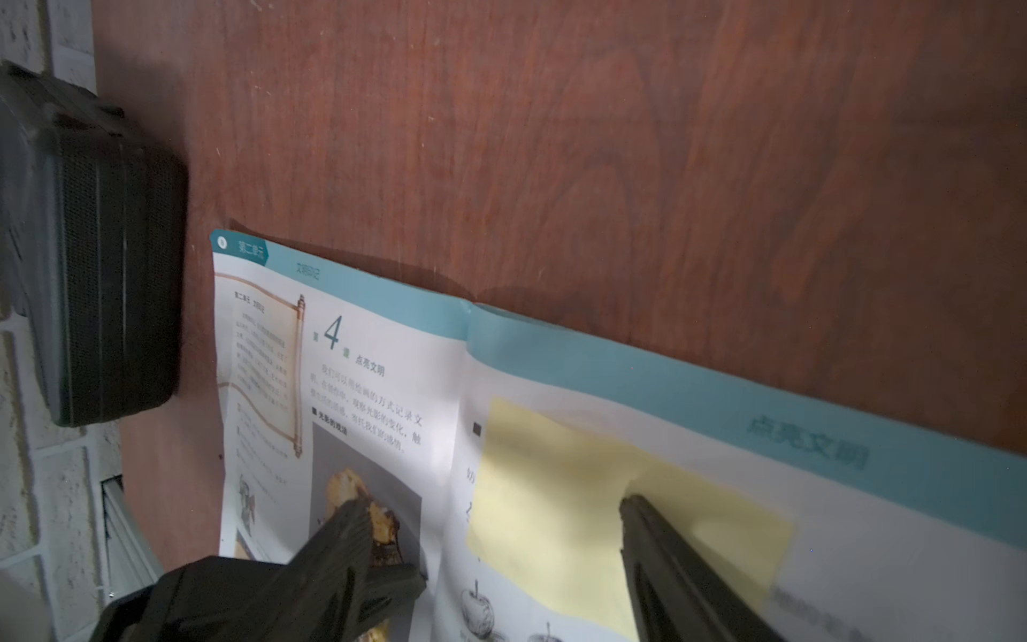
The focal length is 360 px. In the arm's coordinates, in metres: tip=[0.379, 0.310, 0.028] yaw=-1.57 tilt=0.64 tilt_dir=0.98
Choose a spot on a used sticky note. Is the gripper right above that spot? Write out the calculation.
Used sticky note: pixel (554, 488)
Where the gripper would land: (537, 483)
Offset right in the picture ≈ 0.006 m
Offset up in the picture ≈ 0.000 m
Picture right, in the arm's axes = (cos(yaw), sin(yaw)) = (cos(-1.57), sin(-1.57)) = (0.001, -1.000)
Picture up, in the arm's axes = (-sin(yaw), cos(yaw)) = (1.000, 0.001)
Move = offset right × picture right + offset up × picture up = 0.006 × (0.001, -1.000) + 0.000 × (1.000, 0.001) = (0.000, -0.006) m
Target = tip + move = (0.379, 0.310) + (0.000, -0.006) = (0.379, 0.304) m
Length of the move = √(0.000² + (-0.006)²) = 0.006 m
Lined up (within 0.02 m)? 0.006 < 0.02, so yes
